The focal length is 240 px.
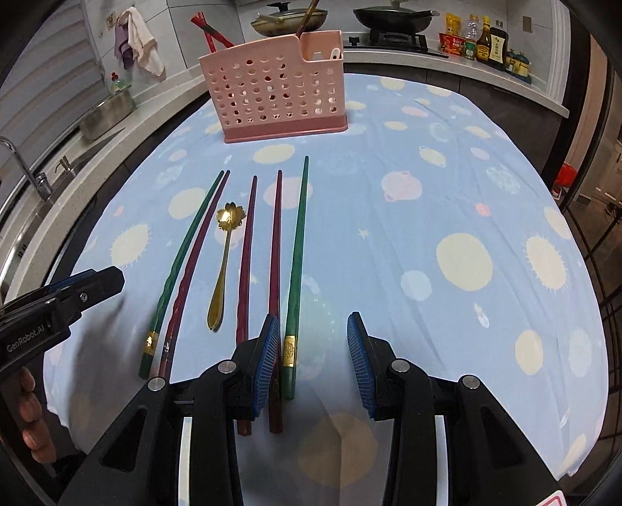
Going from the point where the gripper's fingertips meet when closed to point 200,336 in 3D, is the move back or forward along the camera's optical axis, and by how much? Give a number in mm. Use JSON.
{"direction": "forward", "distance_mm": 25}

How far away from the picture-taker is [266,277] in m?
0.176

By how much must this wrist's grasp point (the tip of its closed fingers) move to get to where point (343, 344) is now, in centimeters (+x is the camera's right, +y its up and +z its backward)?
(1.8, -1.4, -1.3)

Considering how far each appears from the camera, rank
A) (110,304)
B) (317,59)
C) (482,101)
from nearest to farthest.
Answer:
(110,304) < (317,59) < (482,101)

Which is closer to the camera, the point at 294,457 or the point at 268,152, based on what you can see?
the point at 294,457

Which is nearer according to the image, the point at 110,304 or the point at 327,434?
the point at 327,434

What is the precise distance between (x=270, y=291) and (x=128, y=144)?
1.564 feet

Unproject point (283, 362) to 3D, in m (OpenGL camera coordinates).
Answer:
(-0.018, -0.062, -0.138)

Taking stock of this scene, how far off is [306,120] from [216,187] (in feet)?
0.487

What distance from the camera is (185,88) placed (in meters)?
0.509

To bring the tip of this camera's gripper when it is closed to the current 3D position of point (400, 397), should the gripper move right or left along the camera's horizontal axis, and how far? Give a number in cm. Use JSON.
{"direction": "right", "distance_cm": 2.8}

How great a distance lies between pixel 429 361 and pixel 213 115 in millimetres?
548

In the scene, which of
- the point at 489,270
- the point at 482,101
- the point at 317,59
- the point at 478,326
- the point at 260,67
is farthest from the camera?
the point at 482,101

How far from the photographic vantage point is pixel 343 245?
0.184 meters

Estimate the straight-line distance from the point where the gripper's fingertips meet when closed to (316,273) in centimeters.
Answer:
5.2

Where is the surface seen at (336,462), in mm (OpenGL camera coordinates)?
(14, -113, -100)

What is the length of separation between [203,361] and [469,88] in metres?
0.938

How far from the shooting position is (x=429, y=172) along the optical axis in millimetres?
225

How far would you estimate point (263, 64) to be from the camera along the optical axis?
214 mm

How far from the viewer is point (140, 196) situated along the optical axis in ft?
0.890

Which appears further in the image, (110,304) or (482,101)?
(482,101)

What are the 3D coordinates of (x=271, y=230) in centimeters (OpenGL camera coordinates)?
(-3.4, 2.7, -20.1)

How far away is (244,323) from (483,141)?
39.6cm

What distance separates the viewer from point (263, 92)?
24.7 cm

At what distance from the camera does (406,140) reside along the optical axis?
265mm

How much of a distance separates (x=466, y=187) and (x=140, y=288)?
1.119ft

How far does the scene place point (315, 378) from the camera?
5.20 inches
